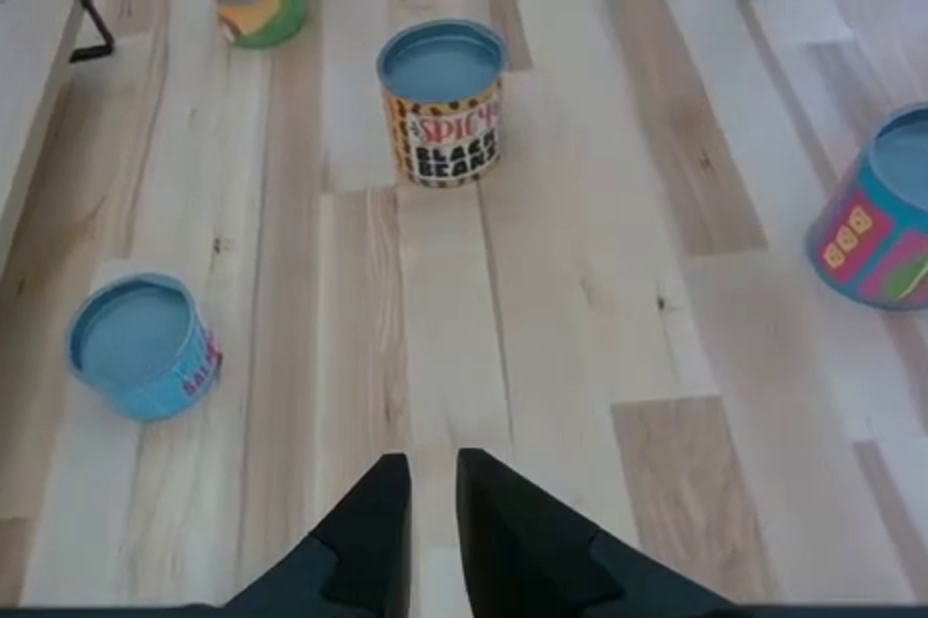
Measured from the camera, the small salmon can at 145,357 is 0.307 m away.
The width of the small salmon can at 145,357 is 0.061 m.
